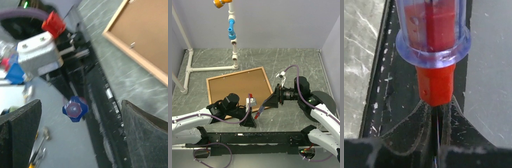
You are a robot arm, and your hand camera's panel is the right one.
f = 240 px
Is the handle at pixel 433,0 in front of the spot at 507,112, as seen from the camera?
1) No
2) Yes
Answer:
2)
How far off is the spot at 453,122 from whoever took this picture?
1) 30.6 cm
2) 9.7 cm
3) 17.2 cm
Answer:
2)
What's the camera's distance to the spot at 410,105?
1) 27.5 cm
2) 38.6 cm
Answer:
1)
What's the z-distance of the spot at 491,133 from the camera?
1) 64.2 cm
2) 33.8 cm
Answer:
2)
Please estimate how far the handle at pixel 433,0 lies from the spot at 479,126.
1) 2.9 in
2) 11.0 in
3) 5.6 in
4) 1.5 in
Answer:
2)
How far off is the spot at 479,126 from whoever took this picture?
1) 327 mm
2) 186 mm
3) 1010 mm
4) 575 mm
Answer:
1)
